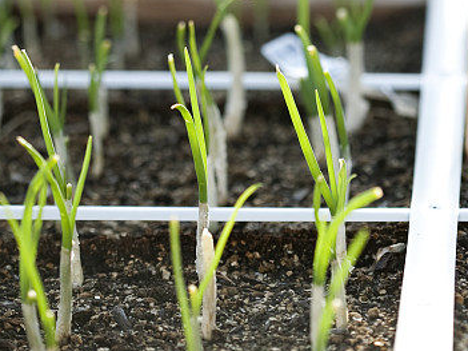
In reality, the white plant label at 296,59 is 0.03 metres wide.
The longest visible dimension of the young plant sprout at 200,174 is 0.18 metres.
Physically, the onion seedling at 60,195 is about 0.19 metres in length.
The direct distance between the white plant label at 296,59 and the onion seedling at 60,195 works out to 0.23 metres.
